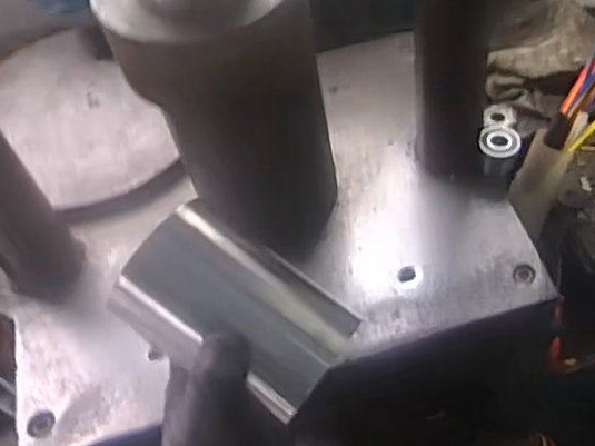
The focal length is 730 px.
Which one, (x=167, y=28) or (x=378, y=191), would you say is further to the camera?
(x=378, y=191)

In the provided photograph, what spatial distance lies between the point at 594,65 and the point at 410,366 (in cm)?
41.2

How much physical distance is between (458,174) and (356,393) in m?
0.32

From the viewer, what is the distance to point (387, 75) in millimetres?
818

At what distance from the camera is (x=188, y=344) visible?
438 mm

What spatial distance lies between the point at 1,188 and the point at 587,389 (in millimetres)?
703

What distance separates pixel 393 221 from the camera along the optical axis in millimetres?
692

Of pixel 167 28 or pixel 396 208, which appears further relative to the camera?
pixel 396 208

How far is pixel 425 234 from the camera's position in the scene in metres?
0.68

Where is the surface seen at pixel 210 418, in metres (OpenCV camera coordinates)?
(-0.048, 0.111, 0.425)

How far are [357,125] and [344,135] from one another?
1.9cm

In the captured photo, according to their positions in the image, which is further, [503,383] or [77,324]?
[503,383]

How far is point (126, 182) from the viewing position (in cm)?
73.3

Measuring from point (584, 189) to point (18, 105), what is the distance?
623mm

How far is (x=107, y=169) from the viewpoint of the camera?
2.468 feet

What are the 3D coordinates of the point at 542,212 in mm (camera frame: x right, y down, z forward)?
(255, -10, 733)

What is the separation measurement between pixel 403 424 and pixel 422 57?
1.515 feet

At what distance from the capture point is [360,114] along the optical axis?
0.77 m

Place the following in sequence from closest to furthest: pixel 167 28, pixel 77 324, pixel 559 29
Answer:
1. pixel 167 28
2. pixel 77 324
3. pixel 559 29

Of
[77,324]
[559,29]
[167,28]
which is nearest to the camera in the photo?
[167,28]

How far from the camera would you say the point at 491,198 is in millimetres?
691

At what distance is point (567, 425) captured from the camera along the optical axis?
35.22 inches

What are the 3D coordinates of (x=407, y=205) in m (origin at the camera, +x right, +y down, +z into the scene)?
(0.108, -0.017, 0.700)
